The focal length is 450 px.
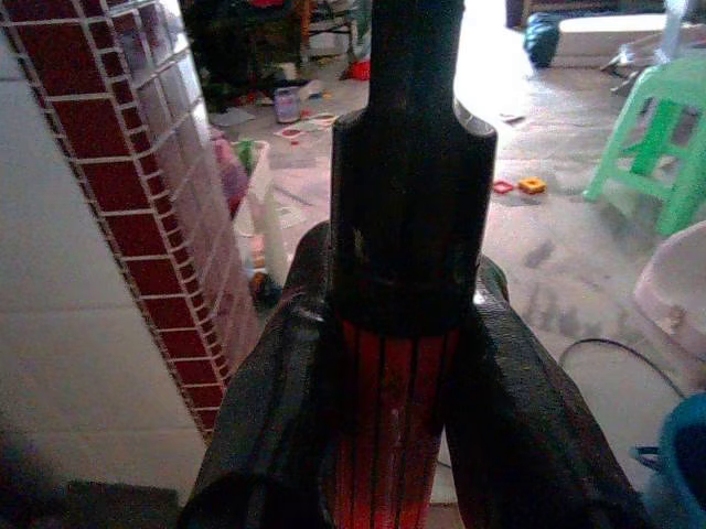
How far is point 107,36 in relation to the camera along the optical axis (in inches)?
12.44

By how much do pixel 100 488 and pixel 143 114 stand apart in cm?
65.4

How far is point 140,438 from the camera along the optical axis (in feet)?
2.068

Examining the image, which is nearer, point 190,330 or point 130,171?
point 130,171

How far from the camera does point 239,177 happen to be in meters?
0.792

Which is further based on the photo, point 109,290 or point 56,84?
point 109,290

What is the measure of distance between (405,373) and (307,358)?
16 millimetres

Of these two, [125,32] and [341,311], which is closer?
[341,311]

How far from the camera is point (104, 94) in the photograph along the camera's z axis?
330 mm

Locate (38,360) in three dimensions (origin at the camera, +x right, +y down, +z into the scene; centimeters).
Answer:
(-37.7, 11.6, 53.1)

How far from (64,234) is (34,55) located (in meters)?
0.159

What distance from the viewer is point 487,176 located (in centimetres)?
6.1

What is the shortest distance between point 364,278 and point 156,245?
393 mm

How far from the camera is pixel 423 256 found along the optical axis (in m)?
0.060

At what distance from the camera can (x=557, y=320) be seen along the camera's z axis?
1053 mm

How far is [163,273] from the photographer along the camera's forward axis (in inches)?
16.92

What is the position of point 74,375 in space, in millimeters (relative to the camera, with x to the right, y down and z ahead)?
(-341, 136, 544)

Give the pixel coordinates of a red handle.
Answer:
(392, 431)
